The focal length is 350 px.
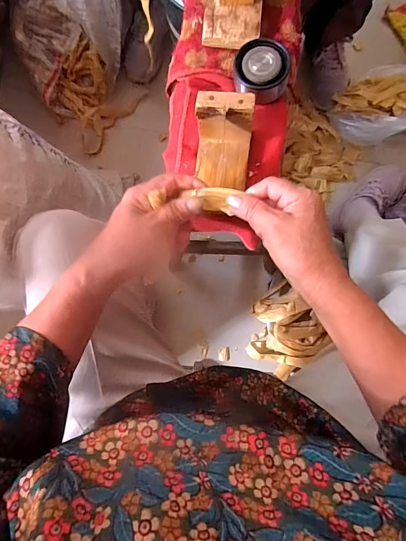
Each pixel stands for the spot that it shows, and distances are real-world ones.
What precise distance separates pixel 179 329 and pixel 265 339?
203mm

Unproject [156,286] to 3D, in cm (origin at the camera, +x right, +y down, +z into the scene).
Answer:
(-10.9, 3.9, 81.9)

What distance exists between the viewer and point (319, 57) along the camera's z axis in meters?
0.839

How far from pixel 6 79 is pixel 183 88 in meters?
0.855

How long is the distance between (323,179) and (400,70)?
310 mm

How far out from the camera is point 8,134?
502mm

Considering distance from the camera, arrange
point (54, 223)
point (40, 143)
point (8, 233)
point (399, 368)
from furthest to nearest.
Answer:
point (40, 143) → point (8, 233) → point (54, 223) → point (399, 368)

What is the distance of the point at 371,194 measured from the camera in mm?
741

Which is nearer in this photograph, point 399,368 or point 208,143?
point 399,368

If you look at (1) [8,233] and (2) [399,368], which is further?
(1) [8,233]

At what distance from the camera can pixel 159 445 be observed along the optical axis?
23.7cm

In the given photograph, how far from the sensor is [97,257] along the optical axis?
0.311m

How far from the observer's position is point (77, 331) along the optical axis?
31.3 cm

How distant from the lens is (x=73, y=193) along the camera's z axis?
0.624m

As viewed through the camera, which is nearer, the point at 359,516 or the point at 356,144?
the point at 359,516

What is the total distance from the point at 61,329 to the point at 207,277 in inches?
21.79

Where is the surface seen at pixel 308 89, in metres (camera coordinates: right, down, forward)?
(0.272, -0.463, 0.888)

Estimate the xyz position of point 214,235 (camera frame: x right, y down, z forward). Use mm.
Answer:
(27, -84, 834)

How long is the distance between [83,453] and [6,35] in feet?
3.691

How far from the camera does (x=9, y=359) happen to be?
0.936ft

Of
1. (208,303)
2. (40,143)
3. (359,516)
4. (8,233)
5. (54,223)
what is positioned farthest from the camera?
(208,303)

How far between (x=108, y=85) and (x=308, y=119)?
51.0 centimetres

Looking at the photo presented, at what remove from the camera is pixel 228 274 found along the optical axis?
838mm
